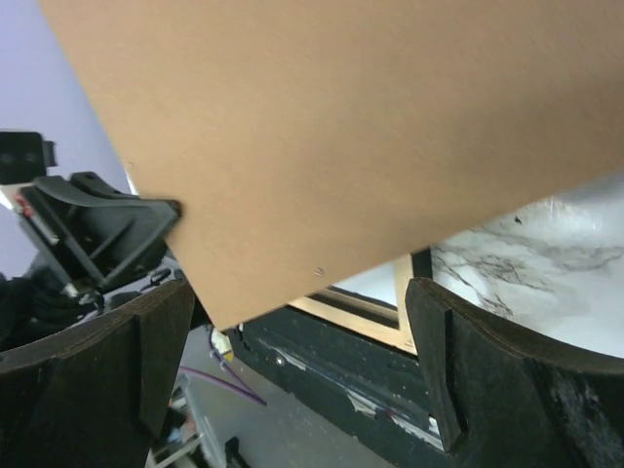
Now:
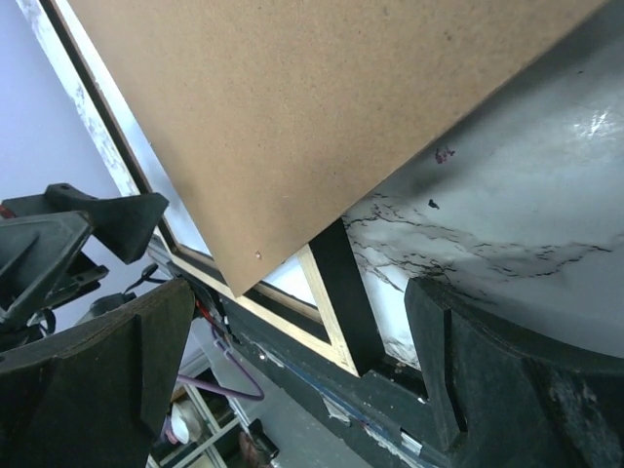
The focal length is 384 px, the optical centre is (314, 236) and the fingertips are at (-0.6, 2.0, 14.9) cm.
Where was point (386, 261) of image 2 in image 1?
[463, 262]
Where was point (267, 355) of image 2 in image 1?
[287, 359]
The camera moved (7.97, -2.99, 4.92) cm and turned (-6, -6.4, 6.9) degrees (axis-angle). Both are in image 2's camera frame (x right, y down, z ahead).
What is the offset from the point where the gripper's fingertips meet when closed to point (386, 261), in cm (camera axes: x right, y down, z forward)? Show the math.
Match in image 1: (463, 262)
Lens distortion: small
Corrected for the turn = (463, 262) rotated by (6, 6.4, -6.9) degrees = (515, 200)
Shift in x = 515 − 386 = 129 px
Pixels from centre = 515 − 314 = 201 px
Depth = (focal length × move right − pixels from centre × move ahead) / shift = (384 × 7.97 − 201 × 4.92) / 129 = (3060.48 − 988.92) / 129 = 2071.56 / 129 = 16.1 cm
Right of the camera = (x − centre x) × depth / focal length = (386 − 314) × 16.1 / 384 = 3.0 cm
Down from the camera = (y − centre y) × depth / focal length = (261 − 236) × 16.1 / 384 = 1.0 cm
Offset = (right, down, depth) − fingertips = (3.0, 1.0, 16.1) − (-0.6, 2.0, 14.9) = (3.6, -1.0, 1.2) cm
If I closed now, would that point be between the fingertips? maybe
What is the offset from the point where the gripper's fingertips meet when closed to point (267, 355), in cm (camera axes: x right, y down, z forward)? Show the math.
Match in image 1: (287, 359)
Lens distortion: small
Corrected for the turn = (287, 359) rotated by (6, 6.4, -6.9) degrees = (342, 316)
Shift in x = 342 − 267 = 75 px
Pixels from centre = 342 − 314 = 28 px
Depth = (focal length × move right − pixels from centre × move ahead) / shift = (384 × 7.97 − 28 × 4.92) / 75 = (3060.48 − 137.76) / 75 = 2922.72 / 75 = 39.0 cm
Right of the camera = (x − centre x) × depth / focal length = (267 − 314) × 39.0 / 384 = -4.8 cm
Down from the camera = (y − centre y) × depth / focal length = (355 − 236) × 39.0 / 384 = 12.1 cm
Offset = (right, down, depth) − fingertips = (-4.8, 12.1, 39.0) − (-0.6, 2.0, 14.9) = (-4.2, 10.1, 24.1) cm
If I closed now, would that point be between the fingertips? no
